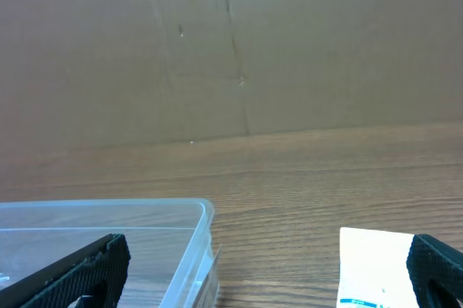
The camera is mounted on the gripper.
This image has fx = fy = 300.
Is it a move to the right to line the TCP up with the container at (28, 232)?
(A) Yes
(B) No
(B) No
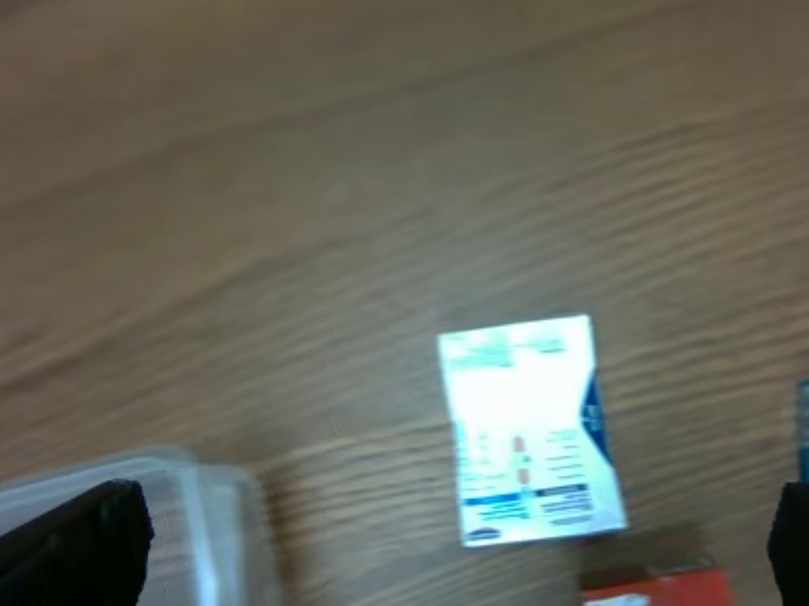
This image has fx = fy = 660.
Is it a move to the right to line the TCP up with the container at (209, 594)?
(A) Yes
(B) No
(B) No
